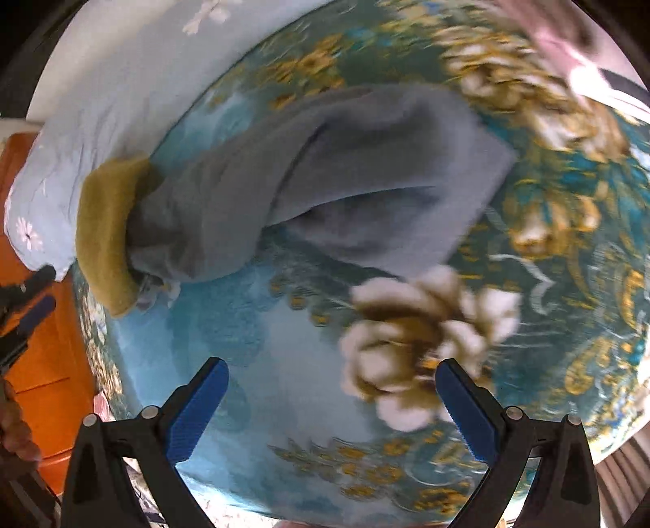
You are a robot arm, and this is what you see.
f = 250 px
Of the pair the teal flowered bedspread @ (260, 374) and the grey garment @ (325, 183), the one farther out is the teal flowered bedspread.
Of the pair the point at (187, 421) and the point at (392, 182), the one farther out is the point at (392, 182).
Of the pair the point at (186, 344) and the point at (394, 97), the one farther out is the point at (186, 344).
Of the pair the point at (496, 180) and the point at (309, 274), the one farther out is the point at (309, 274).
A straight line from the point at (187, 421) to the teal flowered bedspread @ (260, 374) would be 210 mm long.
